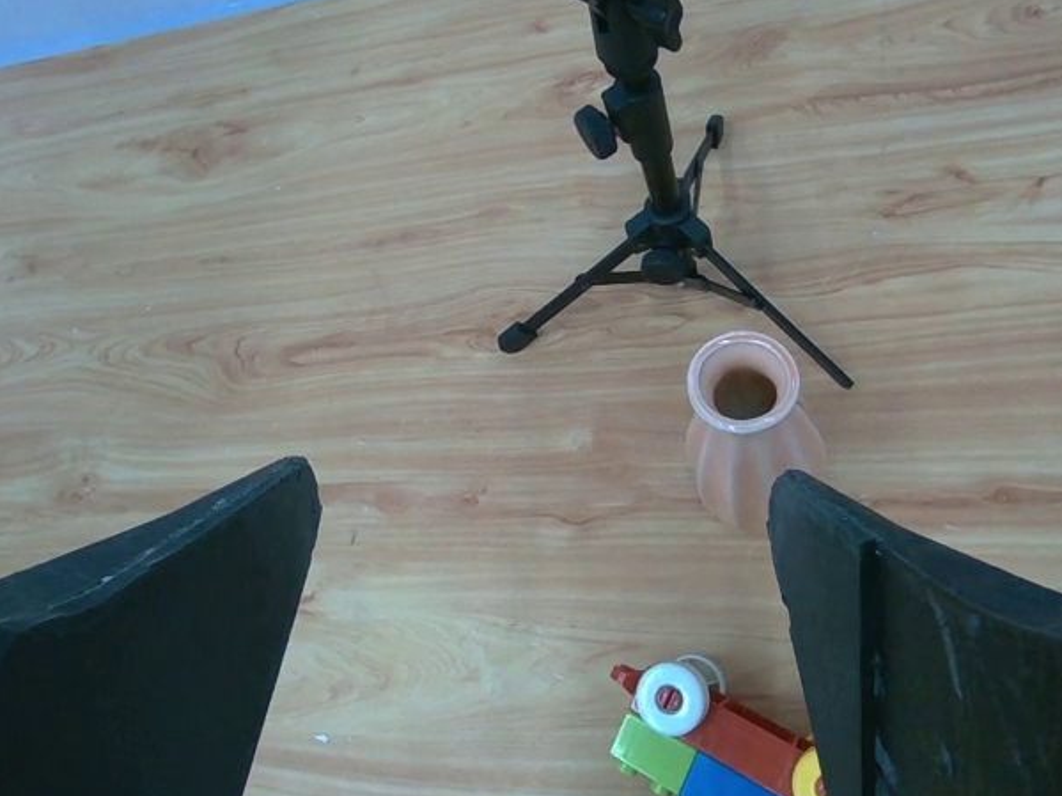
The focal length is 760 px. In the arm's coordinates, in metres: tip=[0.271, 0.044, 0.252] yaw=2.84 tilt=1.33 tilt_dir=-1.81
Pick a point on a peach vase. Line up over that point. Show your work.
Peach vase: pixel (752, 435)
Spot straight below the gripper: (689, 634)
Error right in the image ≈ 0.040 m
Error up in the image ≈ 0.050 m
Image right, in the arm's axes = (cos(yaw), sin(yaw)) = (cos(2.84), sin(2.84)) = (-0.955, 0.297)
Image up, in the arm's axes = (-sin(yaw), cos(yaw)) = (-0.297, -0.955)
Move = error right × image right + error up × image up = 0.040 × (-0.955, 0.297) + 0.050 × (-0.297, -0.955) = (-0.053, -0.036) m
Target = tip + move = (0.271, 0.044) + (-0.053, -0.036) = (0.218, 0.008) m
Distance to move = √((-0.053)² + (-0.036)²) = 0.064 m
Already lined up (within 0.02 m)? 0.064 ≥ 0.02, so no
